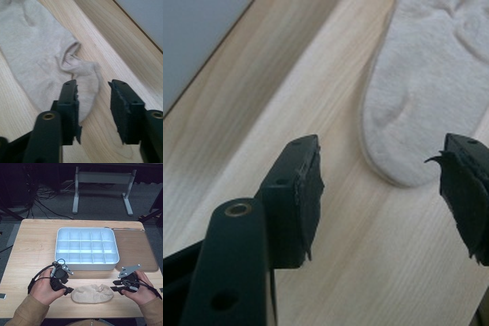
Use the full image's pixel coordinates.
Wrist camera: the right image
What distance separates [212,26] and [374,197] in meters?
0.13

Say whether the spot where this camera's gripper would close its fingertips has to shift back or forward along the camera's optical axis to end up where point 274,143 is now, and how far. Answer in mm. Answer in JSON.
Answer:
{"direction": "forward", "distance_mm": 76}

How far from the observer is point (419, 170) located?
0.18m

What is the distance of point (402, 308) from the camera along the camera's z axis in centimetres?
17.1

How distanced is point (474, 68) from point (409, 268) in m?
0.14

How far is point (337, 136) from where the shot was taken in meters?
0.18

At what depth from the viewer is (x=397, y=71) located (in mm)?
183

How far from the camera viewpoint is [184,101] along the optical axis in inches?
7.30

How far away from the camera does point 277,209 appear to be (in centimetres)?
7.7

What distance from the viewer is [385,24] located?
0.631ft

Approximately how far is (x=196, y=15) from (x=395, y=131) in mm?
122

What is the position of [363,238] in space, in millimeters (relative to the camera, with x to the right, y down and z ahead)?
(23, 45, 176)

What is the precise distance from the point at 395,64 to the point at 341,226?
0.11m

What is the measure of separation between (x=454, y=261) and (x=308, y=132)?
12.0cm

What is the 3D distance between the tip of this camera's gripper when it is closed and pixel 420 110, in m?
0.09

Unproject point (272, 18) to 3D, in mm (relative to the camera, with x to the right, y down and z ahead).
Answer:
(-33, -92, 192)

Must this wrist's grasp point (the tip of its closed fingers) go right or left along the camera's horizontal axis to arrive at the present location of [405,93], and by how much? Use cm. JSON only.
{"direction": "right", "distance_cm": 3.3}

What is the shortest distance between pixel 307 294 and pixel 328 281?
0.044ft

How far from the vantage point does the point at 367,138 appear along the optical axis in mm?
179

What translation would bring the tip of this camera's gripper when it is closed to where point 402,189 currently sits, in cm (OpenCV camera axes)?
(3.0, 2.1, 7.3)

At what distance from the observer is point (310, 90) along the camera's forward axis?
0.19 metres

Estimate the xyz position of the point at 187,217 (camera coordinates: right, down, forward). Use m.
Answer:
(-0.077, 0.031, 0.178)
